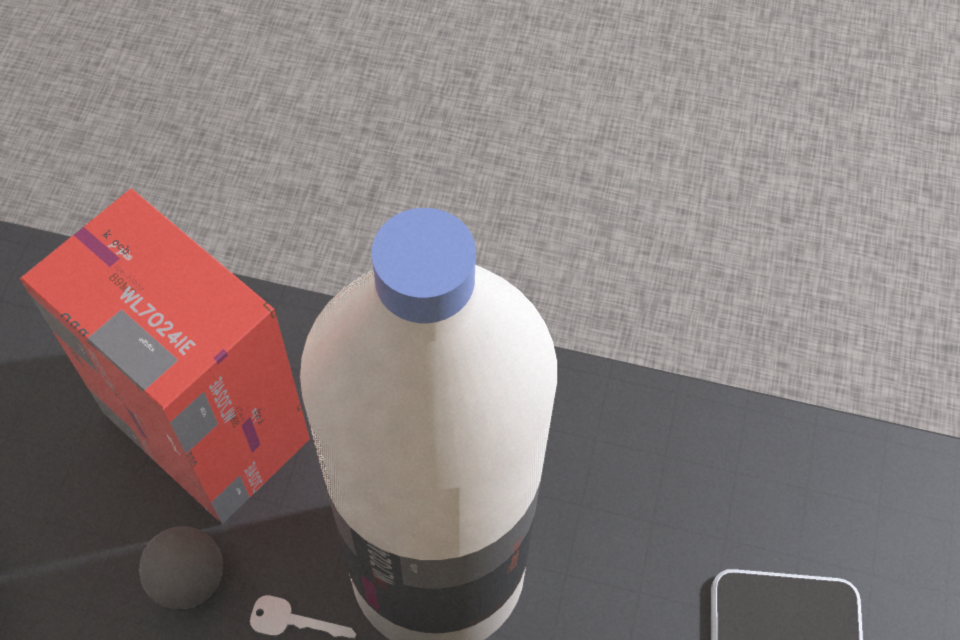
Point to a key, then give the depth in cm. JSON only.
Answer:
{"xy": [284, 618], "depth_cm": 62.1}

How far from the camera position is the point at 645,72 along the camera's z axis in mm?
1966

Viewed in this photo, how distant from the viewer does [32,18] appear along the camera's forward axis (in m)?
1.995

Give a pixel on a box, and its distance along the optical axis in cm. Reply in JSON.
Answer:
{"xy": [174, 351], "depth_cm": 52.7}

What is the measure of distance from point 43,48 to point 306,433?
1.515 meters

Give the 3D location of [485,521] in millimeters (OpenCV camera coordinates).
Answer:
(2, 73, 455)

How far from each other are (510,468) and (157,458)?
0.931 ft

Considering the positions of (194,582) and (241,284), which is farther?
(194,582)

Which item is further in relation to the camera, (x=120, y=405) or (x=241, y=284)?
(x=120, y=405)

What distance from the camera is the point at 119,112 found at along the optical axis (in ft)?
6.278

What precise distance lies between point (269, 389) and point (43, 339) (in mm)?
179

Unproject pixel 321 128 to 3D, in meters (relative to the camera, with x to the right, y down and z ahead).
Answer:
(-0.240, -0.289, 1.906)

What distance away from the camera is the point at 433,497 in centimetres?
41.8

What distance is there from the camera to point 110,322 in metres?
0.533

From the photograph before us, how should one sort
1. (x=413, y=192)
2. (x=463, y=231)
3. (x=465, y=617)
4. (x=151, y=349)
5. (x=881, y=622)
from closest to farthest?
1. (x=463, y=231)
2. (x=151, y=349)
3. (x=465, y=617)
4. (x=881, y=622)
5. (x=413, y=192)

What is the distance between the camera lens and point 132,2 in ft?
6.607

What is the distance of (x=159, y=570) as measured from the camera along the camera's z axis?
0.596 m

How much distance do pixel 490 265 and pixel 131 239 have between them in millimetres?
1261

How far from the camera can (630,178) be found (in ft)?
6.146
